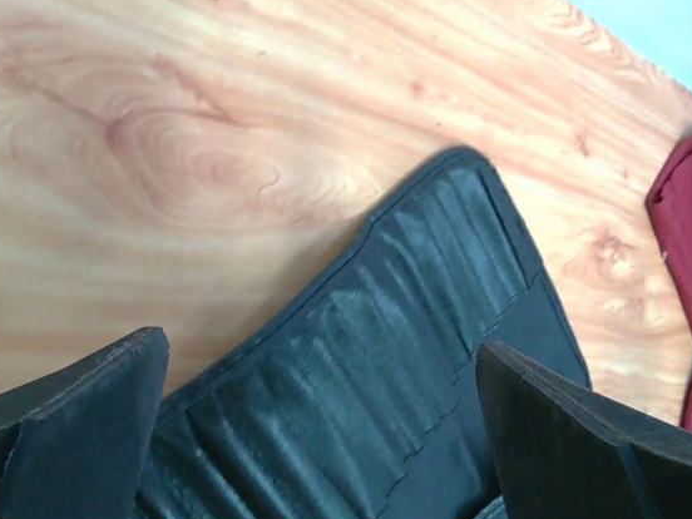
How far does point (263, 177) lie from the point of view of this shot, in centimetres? About 20.4 centimetres.
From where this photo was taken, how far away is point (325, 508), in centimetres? About 20.2 centimetres.
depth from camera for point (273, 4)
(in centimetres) About 21.1 centimetres.
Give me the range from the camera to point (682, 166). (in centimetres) About 43.2 centimetres.
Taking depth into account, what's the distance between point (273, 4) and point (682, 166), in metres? About 0.366 metres.
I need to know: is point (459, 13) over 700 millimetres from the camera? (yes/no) No.
